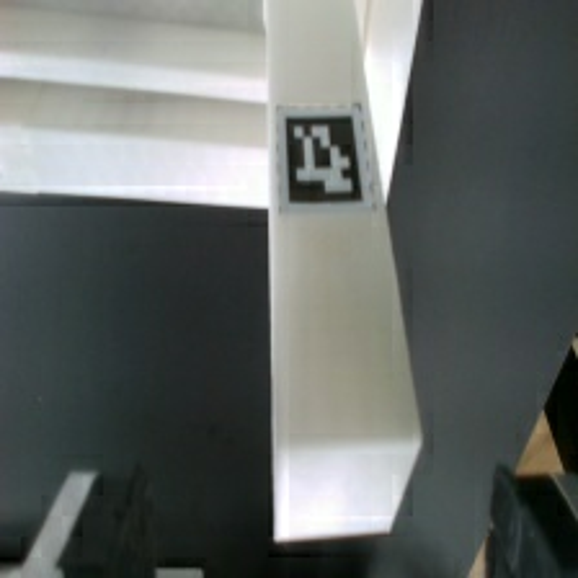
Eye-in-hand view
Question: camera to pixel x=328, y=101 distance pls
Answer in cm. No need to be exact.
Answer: 13 centimetres

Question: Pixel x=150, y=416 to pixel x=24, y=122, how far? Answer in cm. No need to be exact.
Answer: 17 centimetres

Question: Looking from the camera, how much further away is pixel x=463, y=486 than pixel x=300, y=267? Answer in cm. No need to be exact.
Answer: 27 centimetres

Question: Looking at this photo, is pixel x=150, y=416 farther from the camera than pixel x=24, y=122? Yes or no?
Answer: yes

